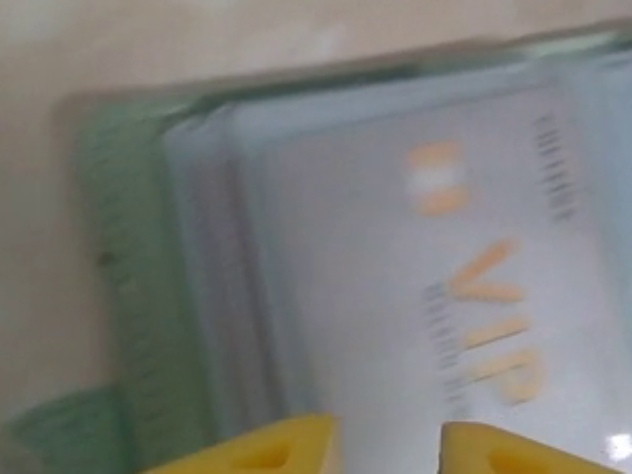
- camera range to the silver-grey plastic card printed VIP at (441, 277) (cm): 14
- greater camera distance (the spot at (614, 447), the spot at (143, 286)): spot at (614, 447)
- line length the spot at (416, 76) to the silver-grey plastic card printed VIP at (441, 277) (cm): 3
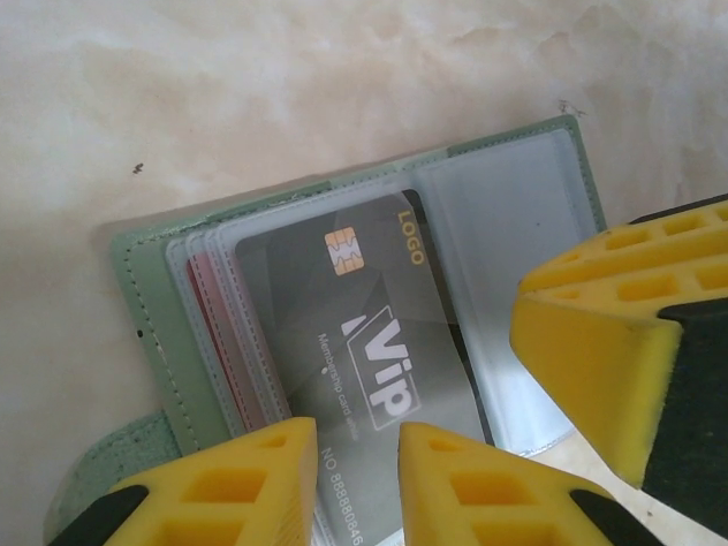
- camera range to the open grey-green card holder at (157, 332) (cm): 10
- greater camera distance (the spot at (372, 180), the spot at (629, 177)): spot at (629, 177)
- line length the open grey-green card holder at (157, 332) to the spot at (372, 180) (cm): 7
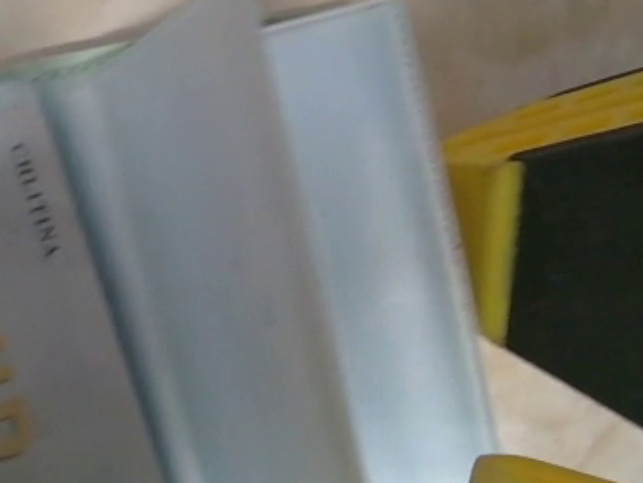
- camera range to the sleeves at (352, 249) (cm): 13
- greater camera distance (the spot at (451, 113), the spot at (632, 42)): spot at (632, 42)
- line length the spot at (470, 145) to the sleeves at (352, 249) (cm): 4
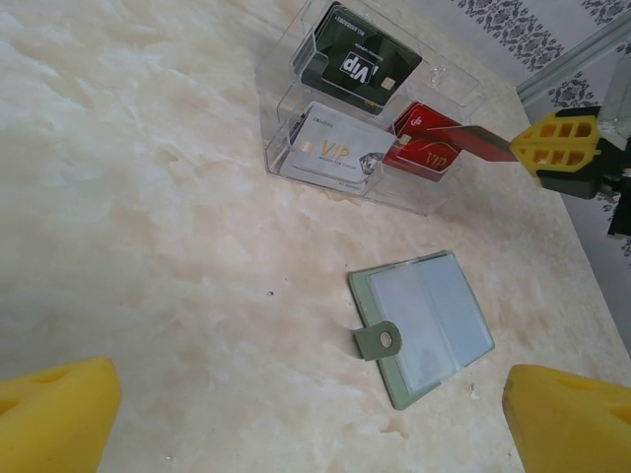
- camera range to the spot at (467, 221) (cm): 46
- greater camera distance (the card holder at (426, 325), the desk at (128, 197)): card holder
- line length the desk at (128, 197) to the card holder at (426, 325) (cm): 24
